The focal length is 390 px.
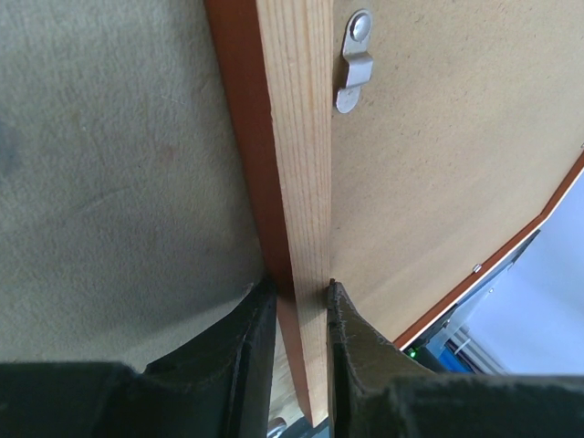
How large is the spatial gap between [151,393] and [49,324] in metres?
0.08

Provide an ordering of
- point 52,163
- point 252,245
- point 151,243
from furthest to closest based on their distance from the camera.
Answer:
point 252,245 → point 151,243 → point 52,163

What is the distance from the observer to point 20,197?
74 millimetres

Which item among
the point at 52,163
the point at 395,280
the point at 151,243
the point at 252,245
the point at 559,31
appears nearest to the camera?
the point at 52,163

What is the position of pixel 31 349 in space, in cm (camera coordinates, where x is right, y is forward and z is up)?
(-6.3, 10.0, -3.2)

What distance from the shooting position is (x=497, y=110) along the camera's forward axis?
0.536 ft

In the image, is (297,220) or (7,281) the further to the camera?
(297,220)

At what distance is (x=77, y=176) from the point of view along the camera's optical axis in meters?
0.08

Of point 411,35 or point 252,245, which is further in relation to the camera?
point 252,245

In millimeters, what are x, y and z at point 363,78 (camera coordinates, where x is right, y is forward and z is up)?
(18, 96, 35)

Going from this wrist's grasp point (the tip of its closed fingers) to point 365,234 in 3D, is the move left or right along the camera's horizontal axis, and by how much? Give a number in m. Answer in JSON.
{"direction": "right", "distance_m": 0.026}

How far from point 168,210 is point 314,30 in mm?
52

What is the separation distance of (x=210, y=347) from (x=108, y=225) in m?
0.04

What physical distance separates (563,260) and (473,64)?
55.6 centimetres

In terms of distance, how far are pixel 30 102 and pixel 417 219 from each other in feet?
0.52

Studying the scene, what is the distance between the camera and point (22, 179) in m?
0.07

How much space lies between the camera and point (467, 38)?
117 millimetres

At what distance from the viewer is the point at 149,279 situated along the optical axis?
10.8 centimetres

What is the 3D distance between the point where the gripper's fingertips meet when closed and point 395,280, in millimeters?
94

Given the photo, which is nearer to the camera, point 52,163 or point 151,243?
point 52,163

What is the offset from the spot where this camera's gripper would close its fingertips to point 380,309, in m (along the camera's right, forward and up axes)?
(0.052, 0.093, -0.031)

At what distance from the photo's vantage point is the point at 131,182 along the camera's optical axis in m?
0.09

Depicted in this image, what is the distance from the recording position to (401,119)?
0.12 metres

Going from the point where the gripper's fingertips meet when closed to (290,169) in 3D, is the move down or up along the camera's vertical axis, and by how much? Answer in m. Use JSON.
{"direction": "up", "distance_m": 0.037}

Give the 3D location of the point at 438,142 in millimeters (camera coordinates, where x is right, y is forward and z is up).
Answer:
(57, 147, 29)

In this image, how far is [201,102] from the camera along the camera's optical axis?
0.270ft

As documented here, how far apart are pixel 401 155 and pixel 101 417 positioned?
123 mm
